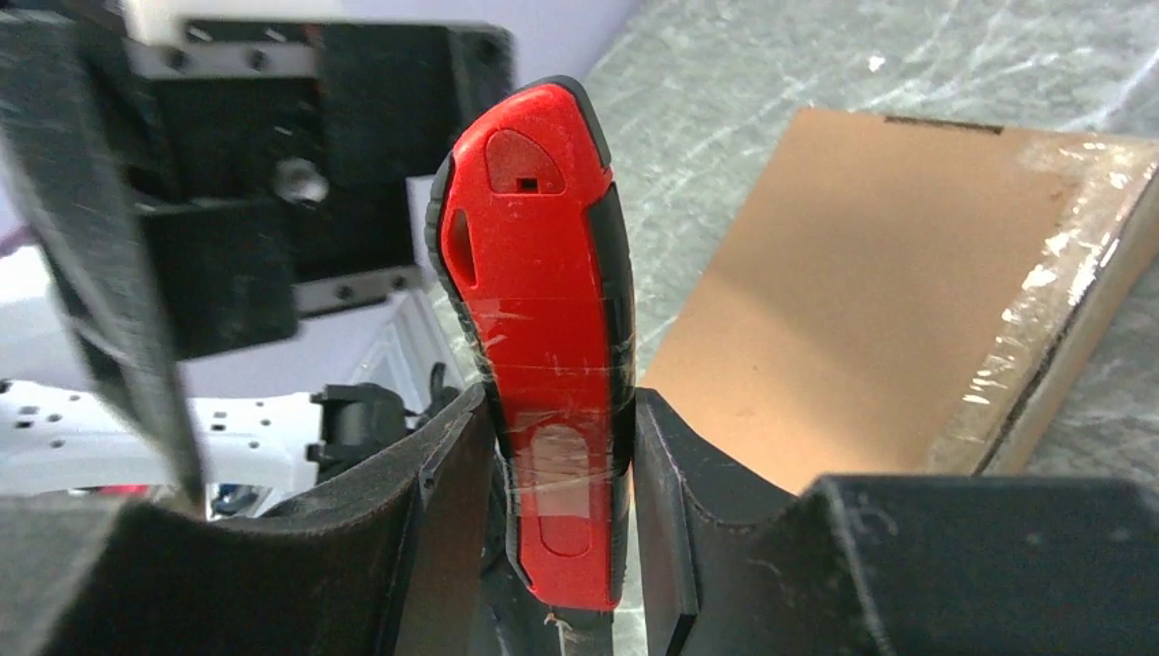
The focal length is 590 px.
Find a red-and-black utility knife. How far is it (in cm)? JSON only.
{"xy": [525, 219], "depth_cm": 11.0}
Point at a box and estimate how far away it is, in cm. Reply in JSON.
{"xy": [939, 246], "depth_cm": 27.7}
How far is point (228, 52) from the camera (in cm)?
16.9
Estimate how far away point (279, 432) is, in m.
0.426
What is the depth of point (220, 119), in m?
0.176
